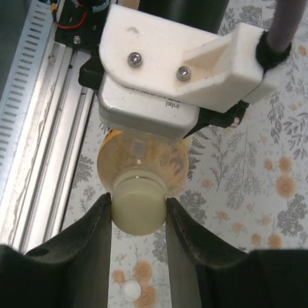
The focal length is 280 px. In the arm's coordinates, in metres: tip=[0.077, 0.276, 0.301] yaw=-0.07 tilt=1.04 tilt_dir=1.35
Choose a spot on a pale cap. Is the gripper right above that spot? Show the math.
Pale cap: pixel (137, 203)
Going straight down, the gripper lands at: (140, 202)
Offset right in the image ≈ -0.003 m
Offset up in the image ≈ -0.001 m
Image right, in the arm's axes = (cos(yaw), sin(yaw)) = (cos(-0.07), sin(-0.07)) = (0.998, -0.070)
Image up, in the arm's axes = (-sin(yaw), cos(yaw)) = (0.070, 0.998)
Move = offset right × image right + offset up × image up = -0.003 × (0.998, -0.070) + (-0.001) × (0.070, 0.998) = (-0.003, -0.001) m
New position = tip + move = (0.077, 0.276) + (-0.003, -0.001) = (0.074, 0.275) m
Distance to move = √((-0.003)² + (-0.001)²) = 0.003 m
Lined up (within 0.02 m)? 0.003 < 0.02, so yes
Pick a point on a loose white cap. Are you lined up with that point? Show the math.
Loose white cap: pixel (130, 289)
Going straight down, the gripper lands at: (140, 202)
Offset right in the image ≈ 0.059 m (measured parallel to the ground, though from here the point appears left of the landing spot)
Offset up in the image ≈ -0.125 m
Image right, in the arm's axes = (cos(yaw), sin(yaw)) = (cos(-0.07), sin(-0.07)) = (0.998, -0.070)
Image up, in the arm's axes = (-sin(yaw), cos(yaw)) = (0.070, 0.998)
Move = offset right × image right + offset up × image up = 0.059 × (0.998, -0.070) + (-0.125) × (0.070, 0.998) = (0.050, -0.129) m
New position = tip + move = (0.077, 0.276) + (0.050, -0.129) = (0.127, 0.147) m
Distance to move = √(0.050² + (-0.129)²) = 0.138 m
Lined up (within 0.02 m)? 0.138 ≥ 0.02, so no
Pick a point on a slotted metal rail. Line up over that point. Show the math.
Slotted metal rail: pixel (1, 144)
Going straight down, the gripper lands at: (140, 202)
Offset right in the image ≈ -0.141 m
Offset up in the image ≈ 0.090 m
Image right, in the arm's axes = (cos(yaw), sin(yaw)) = (cos(-0.07), sin(-0.07)) = (0.998, -0.070)
Image up, in the arm's axes = (-sin(yaw), cos(yaw)) = (0.070, 0.998)
Move = offset right × image right + offset up × image up = -0.141 × (0.998, -0.070) + 0.090 × (0.070, 0.998) = (-0.134, 0.100) m
New position = tip + move = (0.077, 0.276) + (-0.134, 0.100) = (-0.057, 0.376) m
Distance to move = √((-0.134)² + 0.100²) = 0.167 m
Lined up before the move (within 0.02 m)? 0.167 ≥ 0.02, so no
